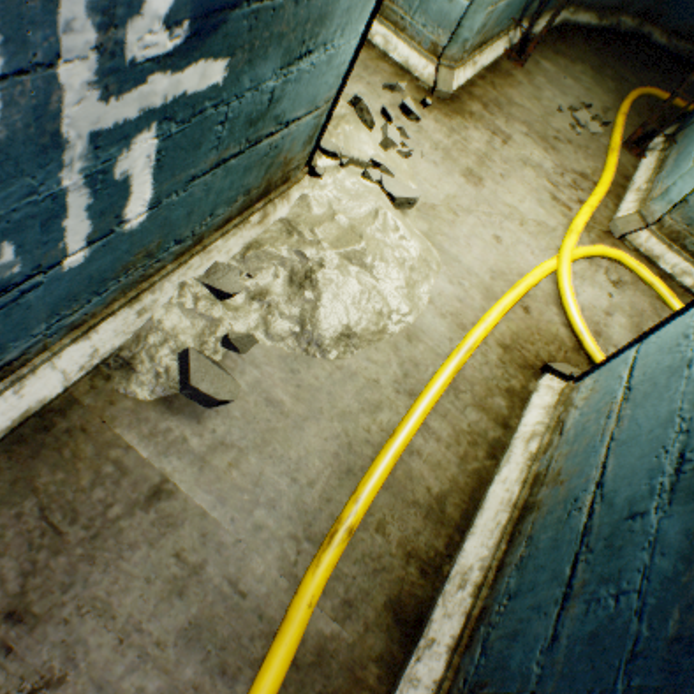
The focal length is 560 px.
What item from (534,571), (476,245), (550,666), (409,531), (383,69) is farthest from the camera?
(383,69)

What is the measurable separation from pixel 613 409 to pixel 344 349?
1.13 meters

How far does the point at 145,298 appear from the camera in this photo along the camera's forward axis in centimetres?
219

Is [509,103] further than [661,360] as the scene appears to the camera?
Yes

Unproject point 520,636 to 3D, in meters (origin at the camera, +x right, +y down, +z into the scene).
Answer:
(0.51, 0.84, 1.71)

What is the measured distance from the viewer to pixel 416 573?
219 cm

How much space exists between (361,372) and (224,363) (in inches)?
24.3

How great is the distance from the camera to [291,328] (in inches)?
97.7

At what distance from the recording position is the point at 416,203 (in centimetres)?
319

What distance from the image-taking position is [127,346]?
2154 millimetres

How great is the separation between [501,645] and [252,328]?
4.83 ft

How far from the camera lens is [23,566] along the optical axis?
1.74 meters

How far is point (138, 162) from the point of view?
1.55m

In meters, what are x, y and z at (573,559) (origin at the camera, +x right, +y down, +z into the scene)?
(0.68, 0.63, 1.74)

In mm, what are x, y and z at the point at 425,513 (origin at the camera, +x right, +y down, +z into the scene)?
(319, 664, 2329)

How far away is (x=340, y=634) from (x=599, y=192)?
11.5 ft

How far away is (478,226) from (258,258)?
1.53m

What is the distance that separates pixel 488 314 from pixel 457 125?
170 centimetres

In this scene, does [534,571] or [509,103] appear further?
[509,103]

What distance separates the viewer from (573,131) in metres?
4.57

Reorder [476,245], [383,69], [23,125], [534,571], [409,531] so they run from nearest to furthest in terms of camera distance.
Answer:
[23,125] < [534,571] < [409,531] < [476,245] < [383,69]

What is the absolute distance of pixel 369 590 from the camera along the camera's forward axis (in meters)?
2.09

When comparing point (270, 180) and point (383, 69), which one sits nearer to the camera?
point (270, 180)
